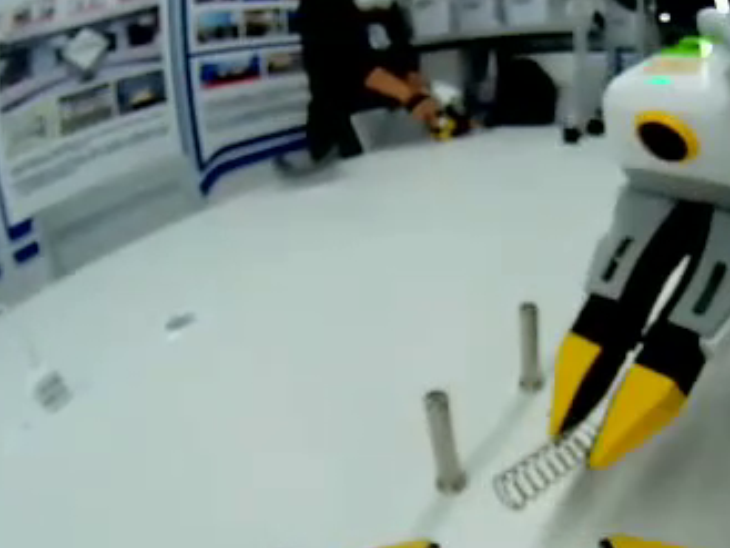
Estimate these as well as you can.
distance to the point at (160, 151) minus distance to the point at (369, 442) (cm) ... 177.9
deeper object, the point at (717, 36) vs the point at (513, 293) ... point at (513, 293)
farther one between the point at (389, 85) and the point at (524, 198) ... point at (389, 85)
camera-to-point at (360, 242) distance (cm) ... 62.0
